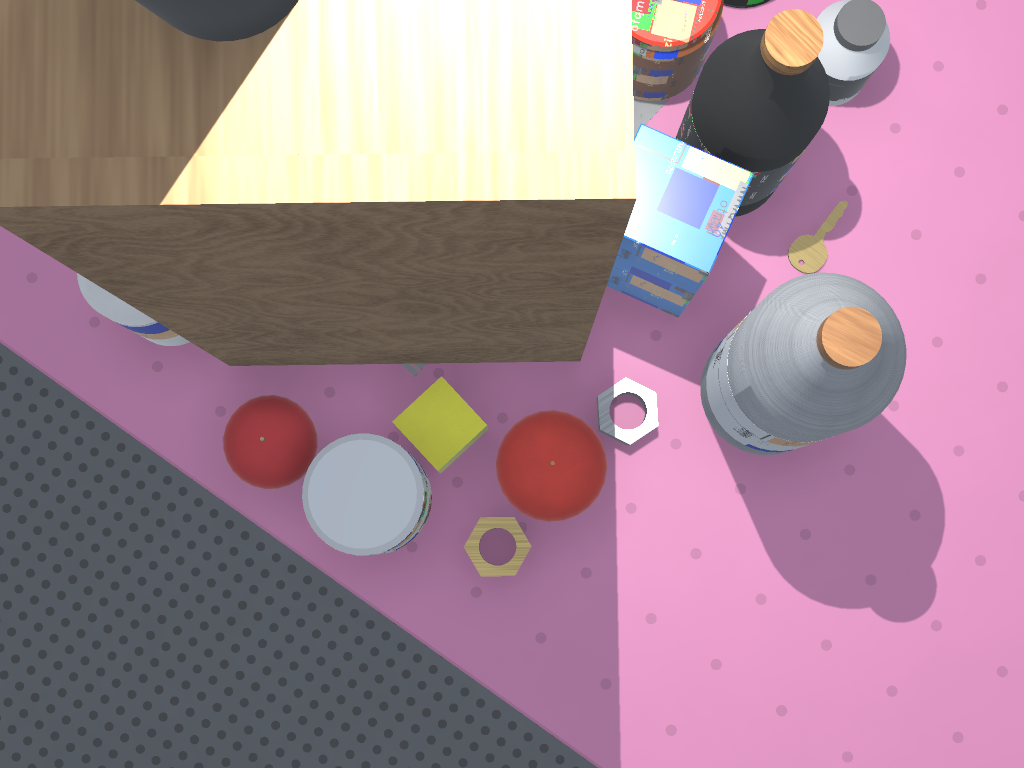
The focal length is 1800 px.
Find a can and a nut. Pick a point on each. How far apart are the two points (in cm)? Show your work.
Can: pixel (366, 495), depth ≈ 108.8 cm
Nut: pixel (475, 546), depth ≈ 117.5 cm
Gap across the image ≈ 7.5 cm
Depth gap = 117.5 − 108.8 = 8.7 cm
Straight-line distance = √(gap across the image² + depth gap²) = √(7.5² + 8.7²) = 11.5 cm
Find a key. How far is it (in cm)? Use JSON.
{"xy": [814, 244], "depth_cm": 120.9}
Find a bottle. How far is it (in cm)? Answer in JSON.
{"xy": [852, 46], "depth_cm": 111.3}
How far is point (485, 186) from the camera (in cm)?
63.4
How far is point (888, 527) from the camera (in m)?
1.20
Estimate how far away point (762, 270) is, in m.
1.21
